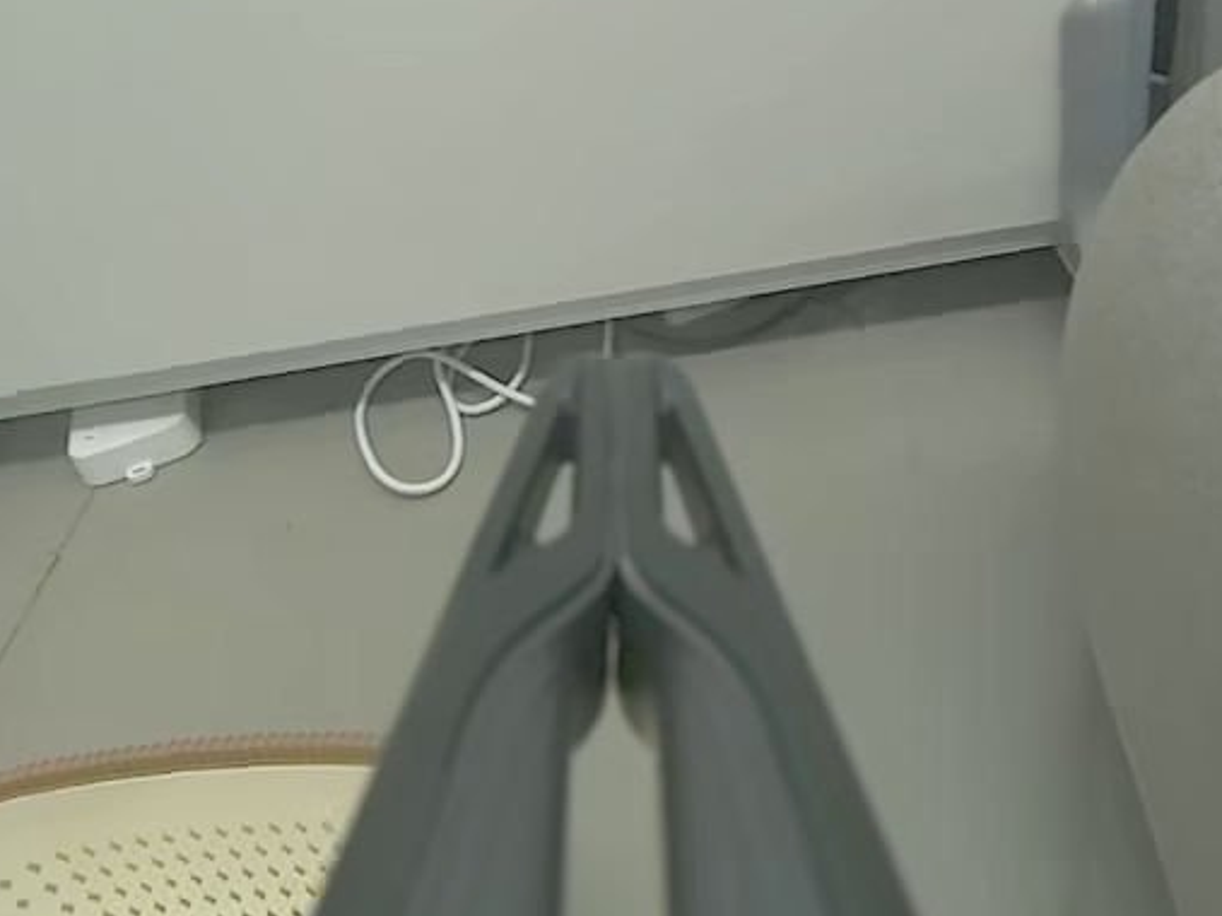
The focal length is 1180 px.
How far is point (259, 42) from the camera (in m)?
0.699
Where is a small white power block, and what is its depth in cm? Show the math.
Pixel: (136, 432)
Edges: (68, 452), (201, 431)
Size in pixels = √((201 − 68)² + (452 − 431)²) = 135 px
Physical size ≈ 9.9 cm
Depth = focal length × physical size ÷ size in pixels = 1180 × 9.9 ÷ 135 = 86.5 cm
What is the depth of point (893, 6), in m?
0.683
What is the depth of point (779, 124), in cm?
73.2
